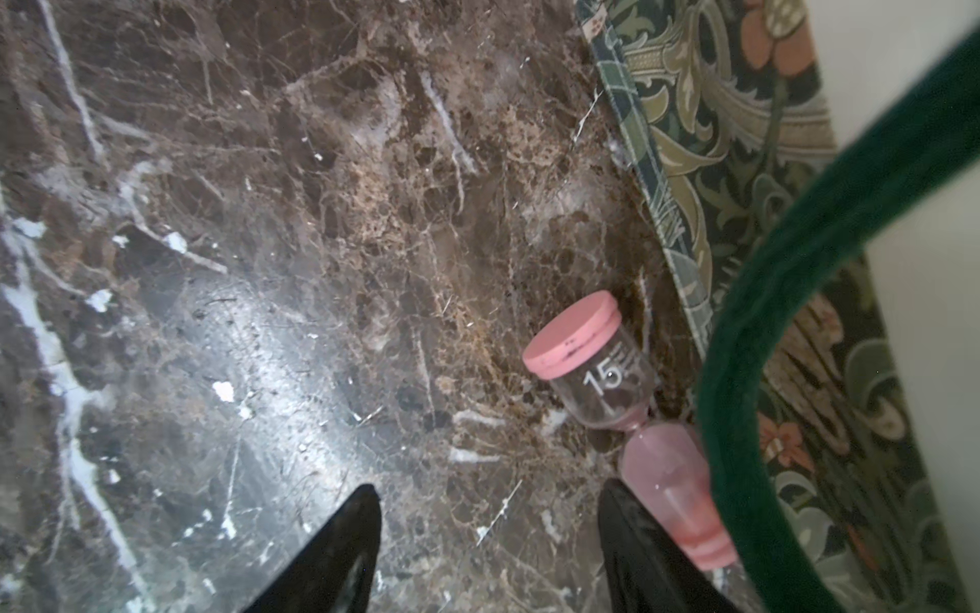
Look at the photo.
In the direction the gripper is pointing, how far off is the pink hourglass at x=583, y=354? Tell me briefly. 38 millimetres more.
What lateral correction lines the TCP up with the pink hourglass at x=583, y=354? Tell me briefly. Looks like 32 millimetres right.
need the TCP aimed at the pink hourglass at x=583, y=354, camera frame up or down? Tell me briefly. Up, as the camera sees it.
